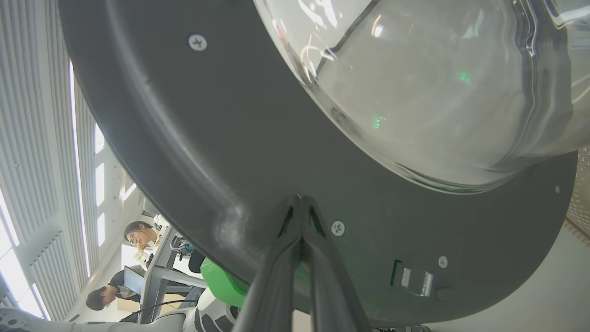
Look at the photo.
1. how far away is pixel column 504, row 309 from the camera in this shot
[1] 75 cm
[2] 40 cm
2
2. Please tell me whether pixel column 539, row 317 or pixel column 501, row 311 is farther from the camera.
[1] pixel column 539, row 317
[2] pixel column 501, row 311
2
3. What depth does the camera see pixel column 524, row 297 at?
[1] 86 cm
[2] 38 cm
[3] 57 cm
2
